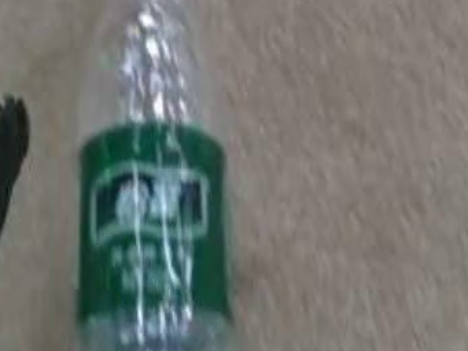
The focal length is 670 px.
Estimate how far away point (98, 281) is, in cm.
23.4
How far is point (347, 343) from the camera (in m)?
0.281
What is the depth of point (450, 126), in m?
0.309
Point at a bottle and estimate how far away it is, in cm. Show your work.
Location: (158, 348)
Opposite edges: (80, 176), (224, 169)
Size in pixels = √((224 − 80)² + (176 − 169)²) = 144 px
Actual size ≈ 5.4 cm
Distance from the camera = focal length × actual size / size in pixels = 670 × 5.4 / 144 = 25.1 cm
